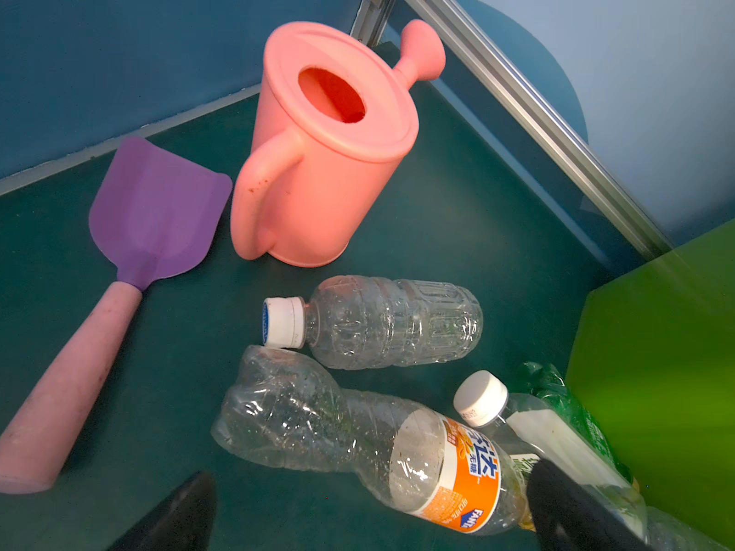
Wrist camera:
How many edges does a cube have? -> A cube has 12 edges.
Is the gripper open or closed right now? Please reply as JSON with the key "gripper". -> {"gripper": "open"}
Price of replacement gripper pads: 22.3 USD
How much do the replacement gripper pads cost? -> 22.3 USD
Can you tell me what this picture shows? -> A pink toy watering can, a purple toy shovel with a pink handle and several clear plastic bottles lie on a dark green surface, with a bright green object at the right and two dark gripper fingers at the bottom edge.
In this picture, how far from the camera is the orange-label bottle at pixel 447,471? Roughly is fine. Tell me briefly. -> The camera sees the orange-label bottle at pixel 447,471 at a depth of 172 millimeters.
